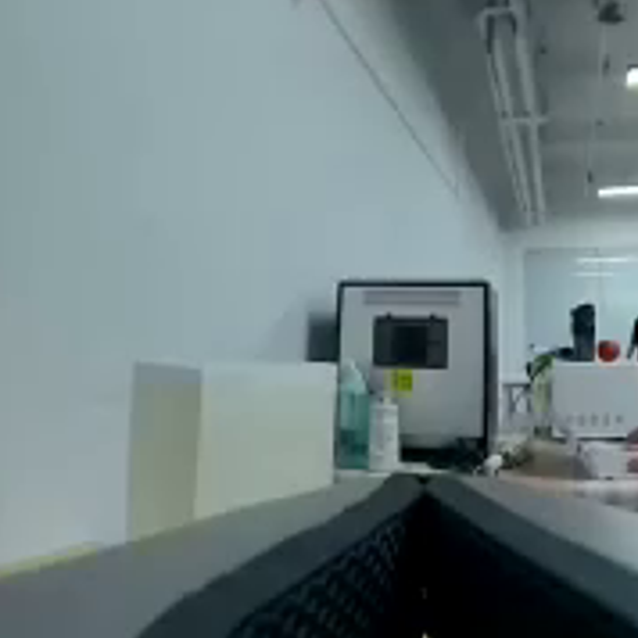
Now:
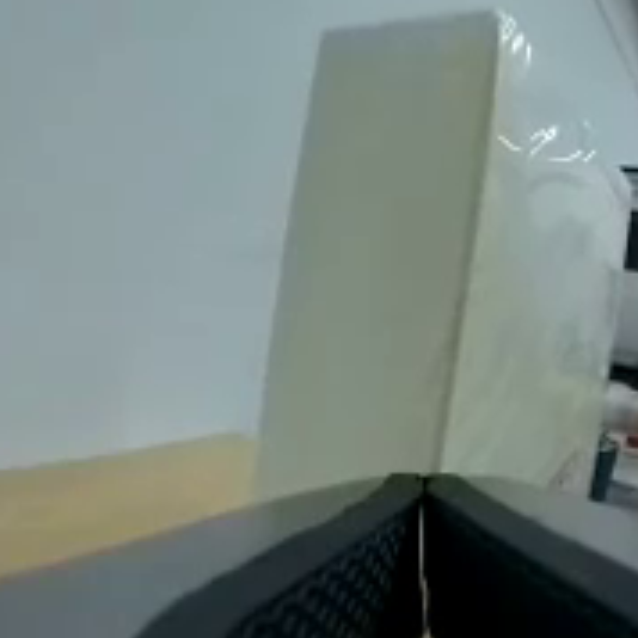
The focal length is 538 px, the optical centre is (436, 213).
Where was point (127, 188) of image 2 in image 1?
out of view
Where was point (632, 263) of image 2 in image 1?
[414, 362]
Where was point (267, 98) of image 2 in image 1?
[99, 267]
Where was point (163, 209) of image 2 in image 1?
[22, 370]
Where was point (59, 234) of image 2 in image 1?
out of view
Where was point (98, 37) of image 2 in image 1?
out of view
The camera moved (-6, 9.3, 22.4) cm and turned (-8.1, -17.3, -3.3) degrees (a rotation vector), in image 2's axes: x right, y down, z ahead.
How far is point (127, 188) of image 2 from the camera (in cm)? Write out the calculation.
Match in image 1: out of view, so can't triangulate
Depth by eye ≈ 51.9 cm
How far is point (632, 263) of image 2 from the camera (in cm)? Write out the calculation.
Match in image 1: (414, 362)
Lens distortion: too large to triangulate
Depth by eye ≈ 114.1 cm
